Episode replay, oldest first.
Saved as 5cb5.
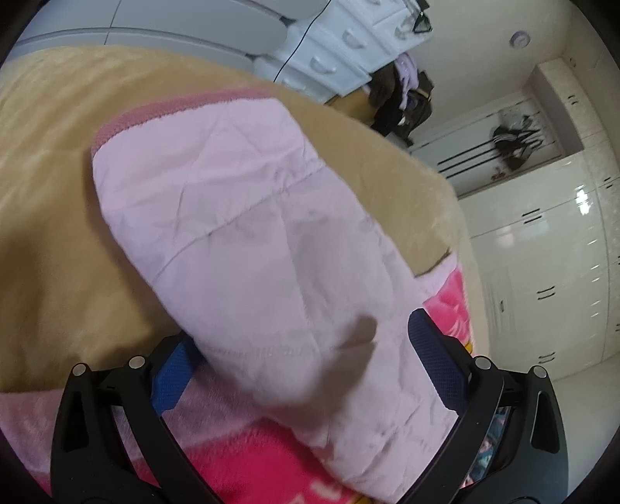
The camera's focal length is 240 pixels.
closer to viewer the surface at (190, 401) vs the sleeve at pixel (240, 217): the surface at (190, 401)
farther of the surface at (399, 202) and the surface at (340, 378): the surface at (399, 202)
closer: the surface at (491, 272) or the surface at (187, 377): the surface at (187, 377)
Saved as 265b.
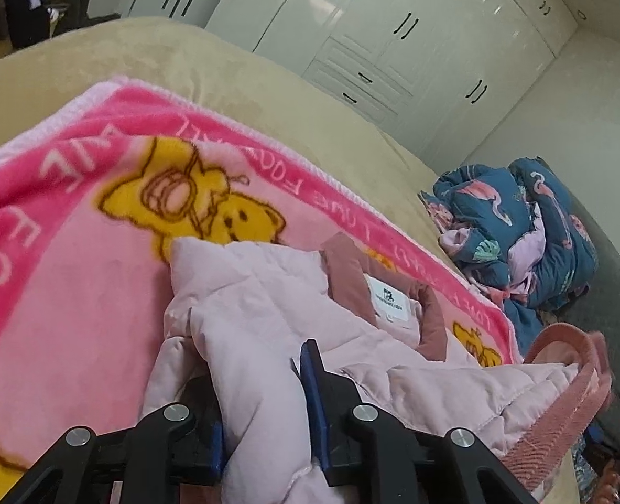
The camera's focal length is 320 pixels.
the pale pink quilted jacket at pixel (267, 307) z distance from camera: 8.9 inches
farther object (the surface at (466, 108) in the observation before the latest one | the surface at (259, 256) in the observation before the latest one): the surface at (466, 108) in the observation before the latest one
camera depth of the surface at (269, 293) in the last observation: 9.4 inches
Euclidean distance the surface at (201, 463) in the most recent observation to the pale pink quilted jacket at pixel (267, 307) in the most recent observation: 6.5 inches
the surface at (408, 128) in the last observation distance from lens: 97.2 inches
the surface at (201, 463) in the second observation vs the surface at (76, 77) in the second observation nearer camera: the surface at (201, 463) in the second observation
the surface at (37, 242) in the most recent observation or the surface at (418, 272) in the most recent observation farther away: the surface at (418, 272) in the most recent observation
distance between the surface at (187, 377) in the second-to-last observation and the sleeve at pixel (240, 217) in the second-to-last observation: 3.3 inches
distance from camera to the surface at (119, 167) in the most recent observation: 11.6 inches
